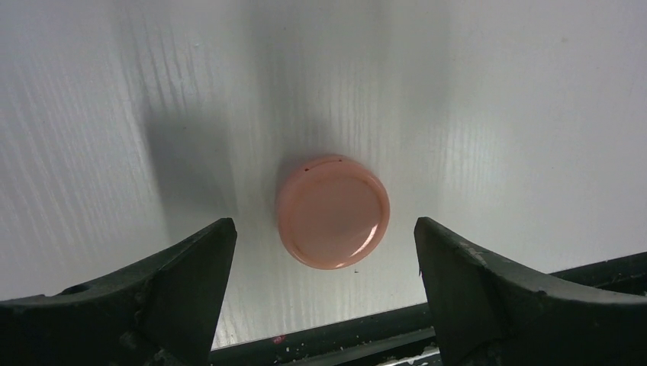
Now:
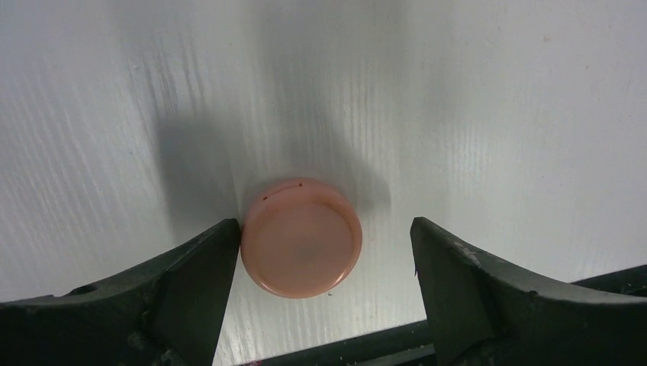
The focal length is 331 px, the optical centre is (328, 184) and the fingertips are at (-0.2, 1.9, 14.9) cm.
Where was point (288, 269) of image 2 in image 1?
[323, 242]
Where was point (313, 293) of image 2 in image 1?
[345, 266]
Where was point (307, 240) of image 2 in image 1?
[341, 215]
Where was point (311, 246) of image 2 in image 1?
[345, 220]
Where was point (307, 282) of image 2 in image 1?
[340, 255]
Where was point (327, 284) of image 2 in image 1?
[356, 256]
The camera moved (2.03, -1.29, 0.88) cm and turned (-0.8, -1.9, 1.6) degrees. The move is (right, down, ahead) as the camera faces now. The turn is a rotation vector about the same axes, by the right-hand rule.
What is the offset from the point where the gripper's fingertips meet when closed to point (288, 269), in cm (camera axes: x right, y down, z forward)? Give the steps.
In image 1: (323, 242)
Lens distortion: small
Corrected for the turn = (323, 242) rotated by (0.8, 1.9, -1.6) degrees = (336, 237)
Disparity in x = 336 - 288 = 48 px
Pixels from centre = 336 - 328 = 8 px
Depth = (focal length * move right - pixels from centre * move ahead) / disparity = (331 * 2.03 - 8 * 0.88) / 48 = (671.93 - 7.04) / 48 = 664.89 / 48 = 13.9 cm
Right of the camera = (x - centre x) * depth / focal length = (288 - 328) * 13.9 / 331 = -1.7 cm
Down from the camera = (y - centre y) * depth / focal length = (269 - 184) * 13.9 / 331 = 3.6 cm
Offset = (right, down, depth) - fingertips = (-1.7, 3.6, 13.9) - (-0.2, 1.9, 14.9) = (-1.5, 1.7, -1.0) cm
Between the fingers? yes
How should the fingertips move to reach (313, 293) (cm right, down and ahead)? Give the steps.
In image 1: (345, 266)
Lens distortion: small
Corrected for the turn = (345, 266) rotated by (0.8, 1.9, -1.6) degrees = (358, 261)
Disparity in x = 358 - 313 = 45 px
Pixels from centre = 358 - 328 = 30 px
Depth = (focal length * move right - pixels from centre * move ahead) / disparity = (331 * 2.03 - 30 * 0.88) / 45 = (671.93 - 26.4) / 45 = 645.53 / 45 = 14.3 cm
Right of the camera = (x - centre x) * depth / focal length = (313 - 328) * 14.3 / 331 = -0.6 cm
Down from the camera = (y - centre y) * depth / focal length = (293 - 184) * 14.3 / 331 = 4.7 cm
Offset = (right, down, depth) - fingertips = (-0.6, 4.7, 14.3) - (-0.2, 1.9, 14.9) = (-0.4, 2.8, -0.6) cm
Between the fingers? maybe
